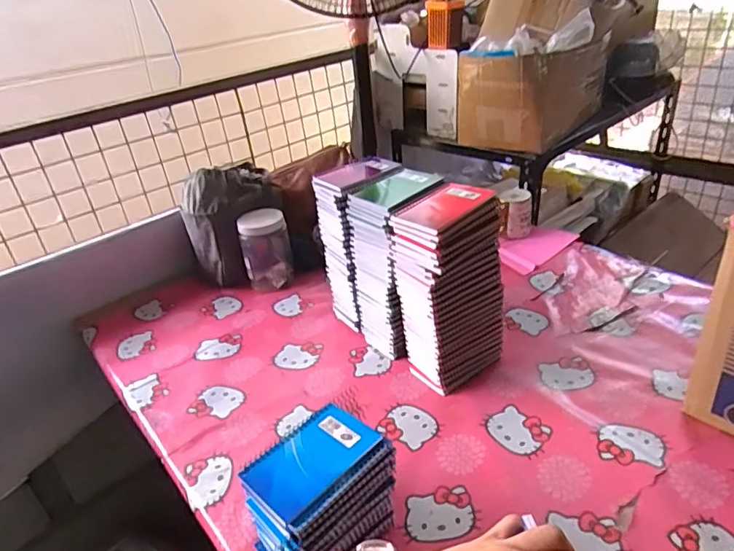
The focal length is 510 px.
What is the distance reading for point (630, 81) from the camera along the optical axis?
55.84 inches

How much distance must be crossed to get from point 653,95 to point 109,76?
2.088 m

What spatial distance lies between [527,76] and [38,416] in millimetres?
1231

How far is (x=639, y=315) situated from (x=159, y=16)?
6.981 feet

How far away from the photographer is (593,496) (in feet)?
2.002

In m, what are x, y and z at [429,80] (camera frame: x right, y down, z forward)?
(0.162, -0.501, 1.314)

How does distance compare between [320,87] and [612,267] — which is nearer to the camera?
[612,267]

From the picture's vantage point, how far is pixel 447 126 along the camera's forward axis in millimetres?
1331

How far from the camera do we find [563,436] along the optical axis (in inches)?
27.10

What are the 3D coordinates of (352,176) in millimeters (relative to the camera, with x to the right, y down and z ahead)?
(-26, -173, 895)

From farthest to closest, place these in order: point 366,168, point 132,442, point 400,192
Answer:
point 132,442 > point 366,168 > point 400,192

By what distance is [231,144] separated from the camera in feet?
3.950

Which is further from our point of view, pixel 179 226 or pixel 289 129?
pixel 289 129

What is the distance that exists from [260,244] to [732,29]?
1505 millimetres

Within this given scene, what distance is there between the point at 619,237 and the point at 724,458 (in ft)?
3.510

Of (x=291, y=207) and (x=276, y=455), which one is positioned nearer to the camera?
(x=276, y=455)

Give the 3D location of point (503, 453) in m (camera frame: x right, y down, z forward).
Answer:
(0.182, 0.237, 0.681)

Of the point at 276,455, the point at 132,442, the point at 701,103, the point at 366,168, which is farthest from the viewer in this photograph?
the point at 701,103

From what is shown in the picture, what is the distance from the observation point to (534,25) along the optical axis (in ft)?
3.735

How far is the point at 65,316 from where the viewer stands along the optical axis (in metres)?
1.036

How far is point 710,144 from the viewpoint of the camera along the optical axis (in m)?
1.637

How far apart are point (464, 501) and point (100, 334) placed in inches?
30.95

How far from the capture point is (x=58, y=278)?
1.015 metres
